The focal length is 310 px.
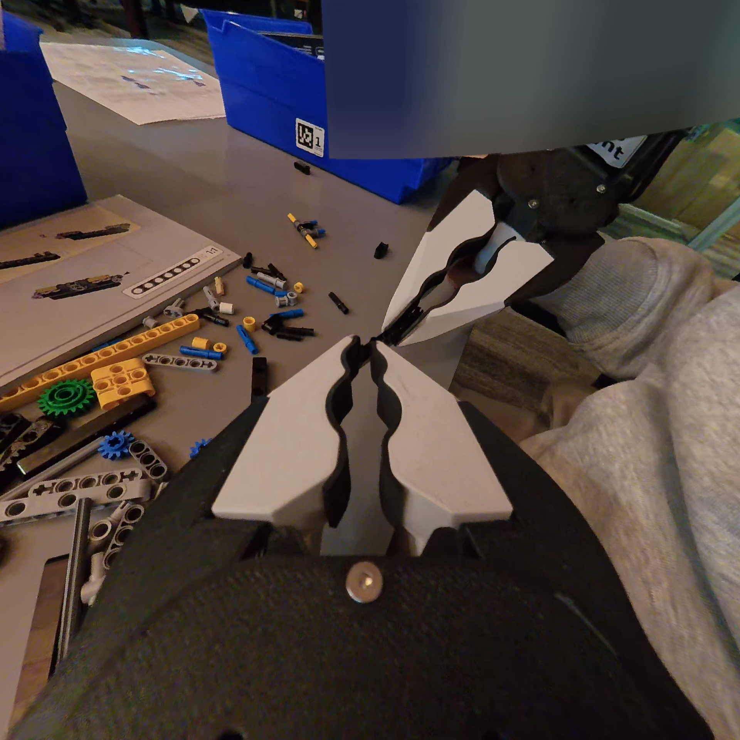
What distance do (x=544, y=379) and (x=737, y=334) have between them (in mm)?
1311

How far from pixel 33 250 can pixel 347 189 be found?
0.991 feet

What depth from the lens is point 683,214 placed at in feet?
10.43

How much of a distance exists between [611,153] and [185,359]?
270 millimetres

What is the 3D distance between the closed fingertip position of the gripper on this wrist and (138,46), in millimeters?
785

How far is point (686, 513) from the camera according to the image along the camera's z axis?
4.71 inches

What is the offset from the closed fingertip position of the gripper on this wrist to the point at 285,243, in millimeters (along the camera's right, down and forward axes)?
(-78, -102, 133)

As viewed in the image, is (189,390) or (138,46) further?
(138,46)

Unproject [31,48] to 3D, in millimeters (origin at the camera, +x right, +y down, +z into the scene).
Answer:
(-203, -192, 186)

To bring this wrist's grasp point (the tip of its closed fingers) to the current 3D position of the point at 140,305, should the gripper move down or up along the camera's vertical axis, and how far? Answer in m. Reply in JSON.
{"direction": "up", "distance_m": 0.027}

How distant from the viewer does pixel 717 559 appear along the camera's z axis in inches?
4.06

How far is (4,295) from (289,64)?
0.35 metres

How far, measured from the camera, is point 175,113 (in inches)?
15.96

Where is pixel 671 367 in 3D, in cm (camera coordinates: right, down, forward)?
(15.7, -0.2, 16.2)

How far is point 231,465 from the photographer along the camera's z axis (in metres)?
0.07

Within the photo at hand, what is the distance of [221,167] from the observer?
345 mm

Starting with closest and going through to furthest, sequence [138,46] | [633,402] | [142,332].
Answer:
1. [633,402]
2. [142,332]
3. [138,46]

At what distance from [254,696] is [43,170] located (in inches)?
13.32

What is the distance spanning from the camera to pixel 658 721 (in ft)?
0.12

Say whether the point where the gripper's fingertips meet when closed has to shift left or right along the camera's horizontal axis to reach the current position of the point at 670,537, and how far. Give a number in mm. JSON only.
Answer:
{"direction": "right", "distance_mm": 113}

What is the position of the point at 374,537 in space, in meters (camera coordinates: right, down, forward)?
(0.002, 0.082, 0.152)

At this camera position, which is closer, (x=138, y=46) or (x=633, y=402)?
(x=633, y=402)

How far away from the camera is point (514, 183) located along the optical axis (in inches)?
7.23

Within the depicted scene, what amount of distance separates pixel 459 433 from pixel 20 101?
0.32 metres

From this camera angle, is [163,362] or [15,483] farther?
[163,362]

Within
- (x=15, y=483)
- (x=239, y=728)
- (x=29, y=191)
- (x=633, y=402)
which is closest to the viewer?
(x=239, y=728)

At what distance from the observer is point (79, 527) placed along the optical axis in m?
0.12
